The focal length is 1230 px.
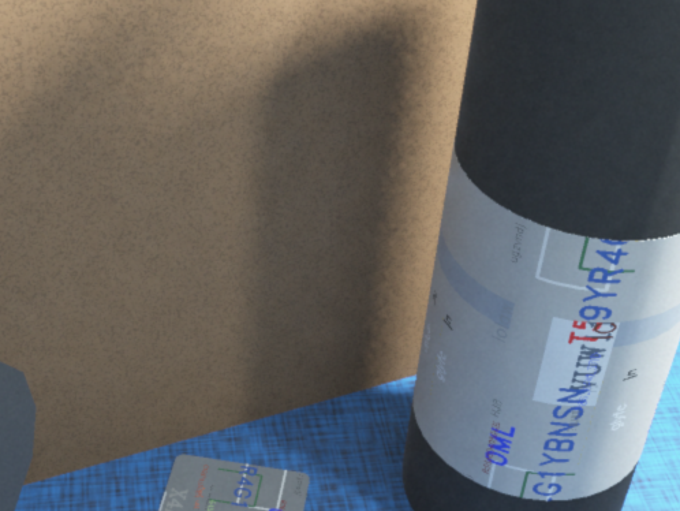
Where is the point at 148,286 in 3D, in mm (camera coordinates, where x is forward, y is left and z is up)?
(438, 69, -11)

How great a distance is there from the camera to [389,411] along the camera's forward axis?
0.517m

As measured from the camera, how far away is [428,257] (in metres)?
0.494

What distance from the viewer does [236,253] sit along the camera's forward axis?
1.467 ft

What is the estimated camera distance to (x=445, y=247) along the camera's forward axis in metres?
0.407

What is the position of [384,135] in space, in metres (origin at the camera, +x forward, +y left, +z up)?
(0.445, -0.016, 0.043)

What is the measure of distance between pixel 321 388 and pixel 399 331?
0.040 metres

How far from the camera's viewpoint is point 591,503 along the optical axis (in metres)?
0.440

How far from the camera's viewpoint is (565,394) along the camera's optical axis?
40.0 cm

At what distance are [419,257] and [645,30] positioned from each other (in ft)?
0.615

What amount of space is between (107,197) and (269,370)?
0.119 meters

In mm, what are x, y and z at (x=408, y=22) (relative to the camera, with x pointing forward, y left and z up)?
(419, -23, 79)

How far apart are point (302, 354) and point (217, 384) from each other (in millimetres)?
37

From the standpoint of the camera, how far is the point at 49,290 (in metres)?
0.419

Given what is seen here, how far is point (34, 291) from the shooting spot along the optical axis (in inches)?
16.40

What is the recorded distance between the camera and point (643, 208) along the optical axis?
13.98 inches
